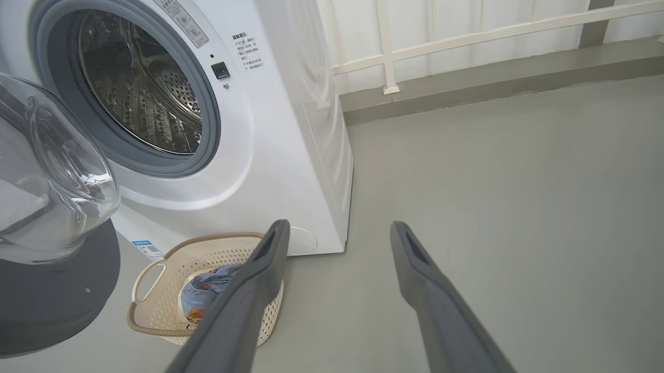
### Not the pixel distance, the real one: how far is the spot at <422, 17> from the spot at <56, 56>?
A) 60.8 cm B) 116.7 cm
B) 116.7 cm

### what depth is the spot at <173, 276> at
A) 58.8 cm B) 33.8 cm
A) 58.8 cm

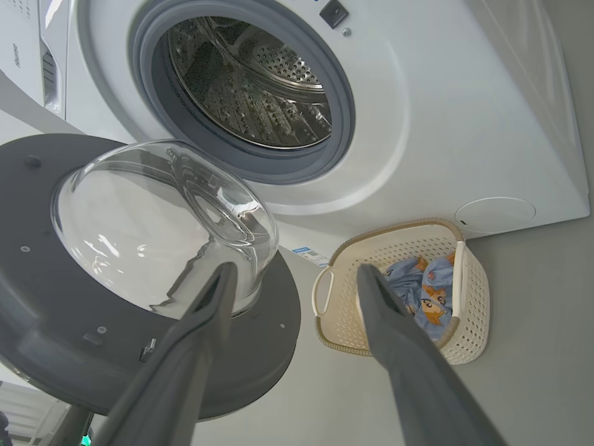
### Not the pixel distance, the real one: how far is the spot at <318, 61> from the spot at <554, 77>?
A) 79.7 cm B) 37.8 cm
B) 37.8 cm

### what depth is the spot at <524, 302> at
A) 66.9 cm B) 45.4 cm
B) 45.4 cm

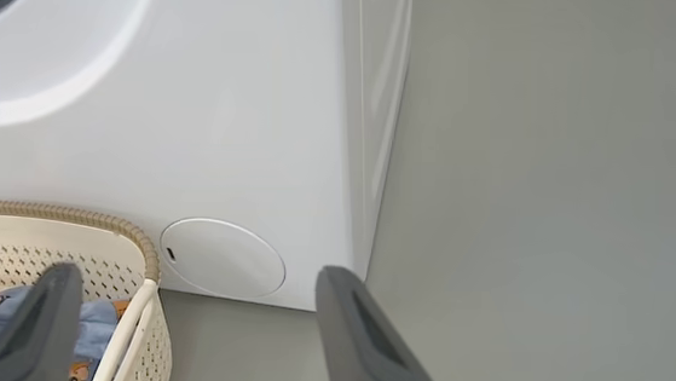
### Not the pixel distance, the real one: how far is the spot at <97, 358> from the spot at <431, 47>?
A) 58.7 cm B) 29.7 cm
A) 58.7 cm

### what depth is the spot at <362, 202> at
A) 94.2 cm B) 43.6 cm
B) 43.6 cm

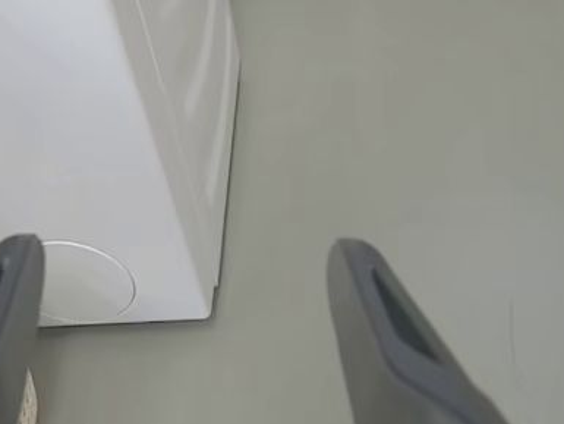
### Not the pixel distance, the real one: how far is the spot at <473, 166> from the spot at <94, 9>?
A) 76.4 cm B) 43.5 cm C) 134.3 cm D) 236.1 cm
B) 43.5 cm

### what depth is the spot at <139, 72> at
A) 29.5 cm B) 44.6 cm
B) 44.6 cm

